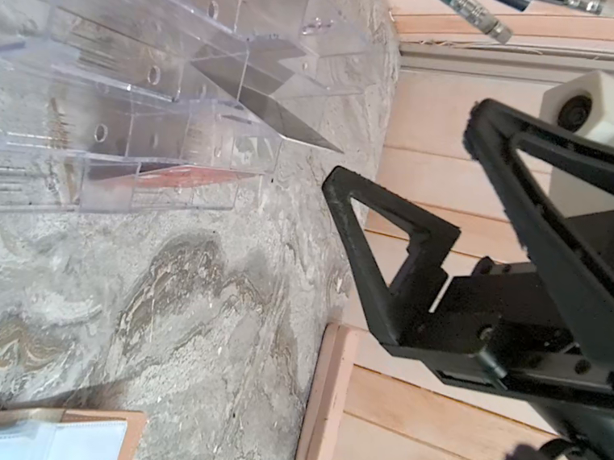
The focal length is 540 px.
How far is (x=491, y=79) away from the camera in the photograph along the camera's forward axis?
82.4cm

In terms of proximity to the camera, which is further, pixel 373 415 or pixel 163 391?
pixel 373 415

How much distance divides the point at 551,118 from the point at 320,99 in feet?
0.81

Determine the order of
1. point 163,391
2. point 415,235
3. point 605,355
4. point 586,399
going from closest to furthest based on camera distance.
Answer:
point 605,355, point 586,399, point 415,235, point 163,391

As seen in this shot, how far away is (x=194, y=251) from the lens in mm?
353

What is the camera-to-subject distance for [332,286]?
2.240ft

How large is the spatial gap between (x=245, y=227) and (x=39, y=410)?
205 millimetres

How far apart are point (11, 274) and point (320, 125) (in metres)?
0.36

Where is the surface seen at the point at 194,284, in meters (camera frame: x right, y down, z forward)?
(-0.078, 0.033, 0.359)

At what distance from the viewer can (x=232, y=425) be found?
18.74 inches

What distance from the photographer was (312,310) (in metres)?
0.63

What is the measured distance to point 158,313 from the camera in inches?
12.87

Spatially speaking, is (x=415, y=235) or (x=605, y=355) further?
(x=415, y=235)

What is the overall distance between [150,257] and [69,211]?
0.07 meters

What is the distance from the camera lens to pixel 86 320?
26.5 cm

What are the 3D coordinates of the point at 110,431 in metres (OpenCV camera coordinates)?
(-0.104, 0.097, 0.282)

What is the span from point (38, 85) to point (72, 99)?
2.0 centimetres

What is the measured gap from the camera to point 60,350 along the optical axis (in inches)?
9.96

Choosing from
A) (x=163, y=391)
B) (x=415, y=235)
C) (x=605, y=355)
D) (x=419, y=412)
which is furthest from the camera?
(x=419, y=412)

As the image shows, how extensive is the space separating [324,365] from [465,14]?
52.5 centimetres

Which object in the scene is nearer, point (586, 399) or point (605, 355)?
point (605, 355)

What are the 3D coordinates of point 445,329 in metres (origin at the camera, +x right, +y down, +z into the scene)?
(0.058, 0.039, 0.253)

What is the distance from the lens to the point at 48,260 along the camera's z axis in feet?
0.76
